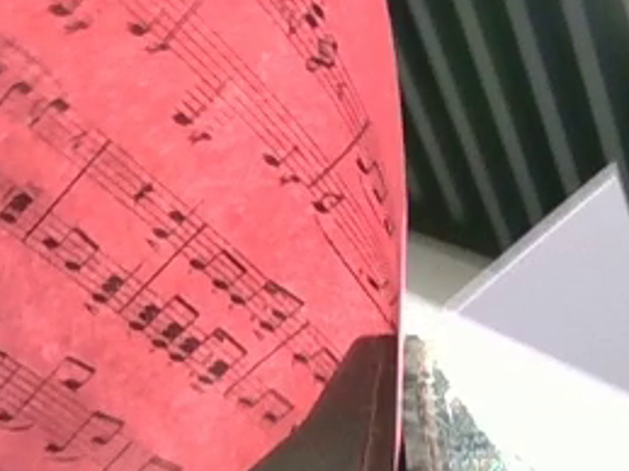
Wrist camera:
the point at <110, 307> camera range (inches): 6
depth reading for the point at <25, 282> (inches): 5
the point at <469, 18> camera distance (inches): 78
